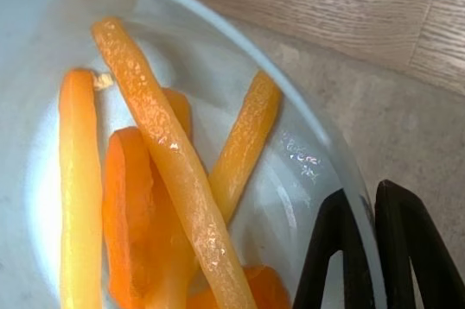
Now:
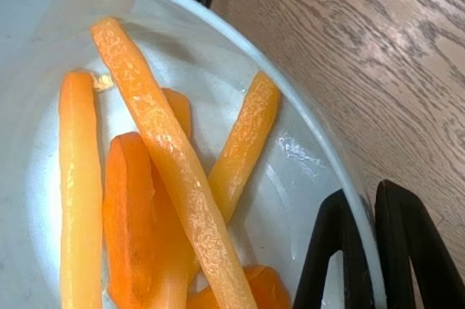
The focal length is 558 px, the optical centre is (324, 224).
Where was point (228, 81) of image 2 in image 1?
moved
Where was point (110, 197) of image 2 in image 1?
moved
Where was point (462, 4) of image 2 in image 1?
out of view
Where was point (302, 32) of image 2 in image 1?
out of view
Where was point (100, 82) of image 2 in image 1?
moved
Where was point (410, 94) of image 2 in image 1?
out of view
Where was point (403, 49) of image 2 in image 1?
out of view
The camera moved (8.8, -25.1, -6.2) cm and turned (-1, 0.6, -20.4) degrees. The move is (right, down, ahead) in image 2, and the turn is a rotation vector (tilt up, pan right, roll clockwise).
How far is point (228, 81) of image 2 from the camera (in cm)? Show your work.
In image 1: it moved, so can't triangulate
Estimated depth ≈ 13.8 cm
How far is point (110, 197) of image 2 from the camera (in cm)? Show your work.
In image 1: it moved, so can't triangulate
Estimated depth ≈ 12.5 cm
